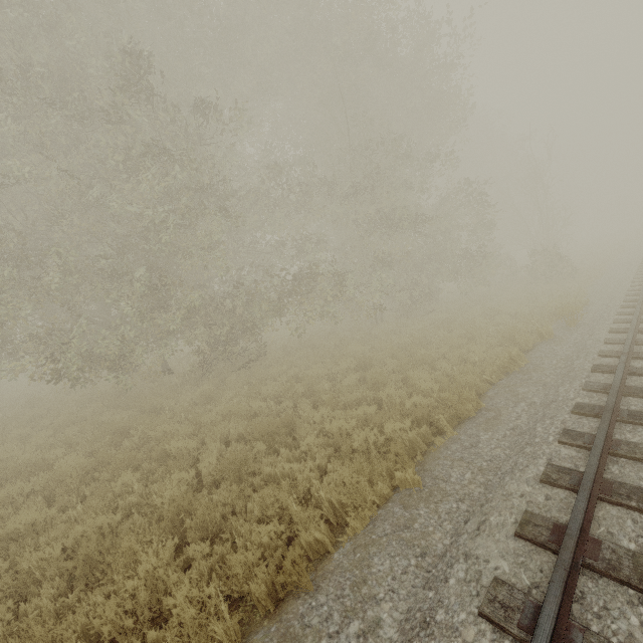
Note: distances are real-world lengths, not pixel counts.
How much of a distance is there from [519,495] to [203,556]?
4.36 metres

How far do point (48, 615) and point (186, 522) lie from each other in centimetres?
169

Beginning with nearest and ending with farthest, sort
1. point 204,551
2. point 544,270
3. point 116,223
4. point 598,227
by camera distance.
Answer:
point 204,551 → point 116,223 → point 544,270 → point 598,227

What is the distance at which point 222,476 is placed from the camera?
5984 mm

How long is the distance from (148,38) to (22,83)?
18.6 feet

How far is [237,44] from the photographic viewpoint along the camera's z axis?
1328 centimetres

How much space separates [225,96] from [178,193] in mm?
5658

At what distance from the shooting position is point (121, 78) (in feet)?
25.2

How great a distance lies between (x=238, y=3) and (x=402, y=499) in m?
17.7

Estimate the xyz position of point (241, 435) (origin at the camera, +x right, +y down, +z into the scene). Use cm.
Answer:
(-197, 282, 794)

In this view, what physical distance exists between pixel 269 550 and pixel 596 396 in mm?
6085

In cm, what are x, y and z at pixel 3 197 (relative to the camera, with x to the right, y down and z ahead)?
(-1076, -420, 1088)

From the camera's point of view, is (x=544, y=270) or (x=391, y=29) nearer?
(x=391, y=29)

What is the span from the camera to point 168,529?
16.4ft

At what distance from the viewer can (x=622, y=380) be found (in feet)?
19.6

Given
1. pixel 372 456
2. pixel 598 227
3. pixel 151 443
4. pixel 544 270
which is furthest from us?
pixel 598 227

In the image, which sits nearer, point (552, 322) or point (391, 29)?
point (552, 322)

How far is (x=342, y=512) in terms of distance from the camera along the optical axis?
189 inches

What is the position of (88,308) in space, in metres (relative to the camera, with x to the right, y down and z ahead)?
(-10.03, -0.54, 13.86)

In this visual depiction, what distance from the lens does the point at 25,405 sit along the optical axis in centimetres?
1288

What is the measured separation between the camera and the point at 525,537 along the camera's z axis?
334 cm

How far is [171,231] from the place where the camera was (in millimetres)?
10297

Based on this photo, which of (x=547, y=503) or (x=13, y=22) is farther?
(x=13, y=22)
